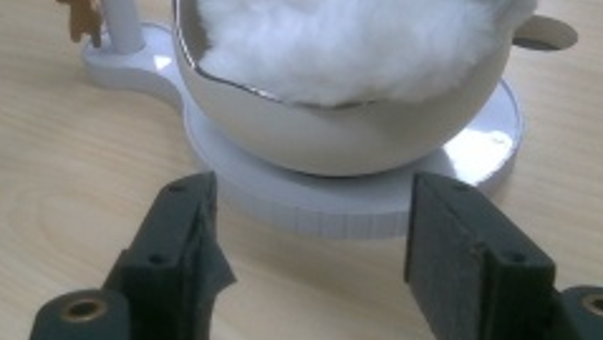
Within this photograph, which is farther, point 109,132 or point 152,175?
point 109,132

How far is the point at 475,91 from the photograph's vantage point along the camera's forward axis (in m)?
0.188

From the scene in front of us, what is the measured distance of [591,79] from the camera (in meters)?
0.324

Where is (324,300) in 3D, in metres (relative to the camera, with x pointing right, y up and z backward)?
(0.008, -0.050, -0.209)

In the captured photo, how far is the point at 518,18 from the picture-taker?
152 millimetres

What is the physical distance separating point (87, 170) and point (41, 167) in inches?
0.95

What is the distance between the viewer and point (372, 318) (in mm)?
203

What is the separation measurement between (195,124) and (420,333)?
0.142 metres

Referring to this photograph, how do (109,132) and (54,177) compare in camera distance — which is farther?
(109,132)

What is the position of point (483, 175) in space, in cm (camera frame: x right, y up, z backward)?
(7.8, -0.2, -24.2)

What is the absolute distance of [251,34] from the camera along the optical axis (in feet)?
0.657

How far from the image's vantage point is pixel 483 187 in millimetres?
243

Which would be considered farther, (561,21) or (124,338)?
(561,21)

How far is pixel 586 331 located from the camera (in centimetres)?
6.5

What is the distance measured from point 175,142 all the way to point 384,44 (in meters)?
0.160

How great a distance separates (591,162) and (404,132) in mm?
130

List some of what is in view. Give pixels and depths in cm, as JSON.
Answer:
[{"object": "white bowl", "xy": [336, 134], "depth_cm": 18.9}]

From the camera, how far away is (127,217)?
242 mm
